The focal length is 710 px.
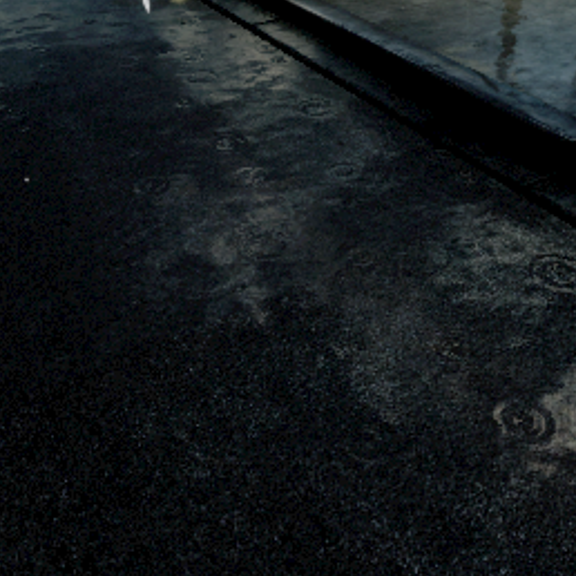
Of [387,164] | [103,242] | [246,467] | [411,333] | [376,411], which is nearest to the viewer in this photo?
[246,467]

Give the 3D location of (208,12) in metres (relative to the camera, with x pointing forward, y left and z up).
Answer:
(7.84, 0.92, 3.18)

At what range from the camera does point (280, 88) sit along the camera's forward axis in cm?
629

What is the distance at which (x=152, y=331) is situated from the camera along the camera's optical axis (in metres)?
3.94

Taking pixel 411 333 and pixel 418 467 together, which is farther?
pixel 411 333

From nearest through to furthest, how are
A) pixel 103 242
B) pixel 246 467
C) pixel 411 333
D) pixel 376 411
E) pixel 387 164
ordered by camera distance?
pixel 246 467, pixel 376 411, pixel 411 333, pixel 103 242, pixel 387 164

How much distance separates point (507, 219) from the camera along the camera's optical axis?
474 cm

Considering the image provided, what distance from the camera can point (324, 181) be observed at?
509cm

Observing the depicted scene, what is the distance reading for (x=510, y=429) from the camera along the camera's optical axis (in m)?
3.48

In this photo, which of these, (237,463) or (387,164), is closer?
(237,463)

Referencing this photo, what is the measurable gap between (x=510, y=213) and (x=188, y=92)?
303 centimetres

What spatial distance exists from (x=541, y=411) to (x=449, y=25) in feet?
14.5

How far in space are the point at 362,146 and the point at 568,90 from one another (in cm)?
166

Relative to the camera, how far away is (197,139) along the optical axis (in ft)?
18.3

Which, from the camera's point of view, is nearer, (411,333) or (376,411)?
(376,411)

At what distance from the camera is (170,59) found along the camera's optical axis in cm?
682

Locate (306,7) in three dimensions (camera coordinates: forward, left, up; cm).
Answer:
(707, -19, 289)

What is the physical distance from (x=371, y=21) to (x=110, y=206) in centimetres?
350

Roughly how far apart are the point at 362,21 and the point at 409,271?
346 cm

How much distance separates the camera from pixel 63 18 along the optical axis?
775cm

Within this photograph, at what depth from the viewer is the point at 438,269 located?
14.3 feet

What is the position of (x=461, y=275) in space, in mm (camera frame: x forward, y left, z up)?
(4313, -1003, 98)

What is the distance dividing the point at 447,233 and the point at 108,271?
2151 mm
